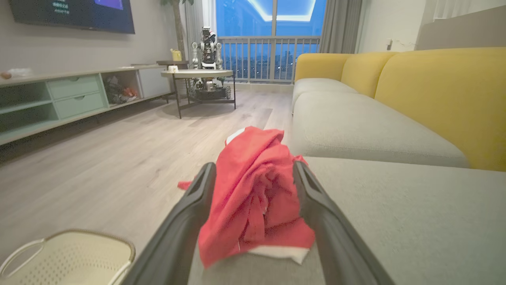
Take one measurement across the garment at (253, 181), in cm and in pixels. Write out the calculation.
Actual span ~ 19.0 cm
Edges: (251, 126), (256, 254)
Span in the image = sqrt((256 - 251)**2 + (254 - 126)**2) = 128 px
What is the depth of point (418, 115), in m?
0.885
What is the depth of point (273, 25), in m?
3.145
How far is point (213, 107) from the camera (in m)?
2.353
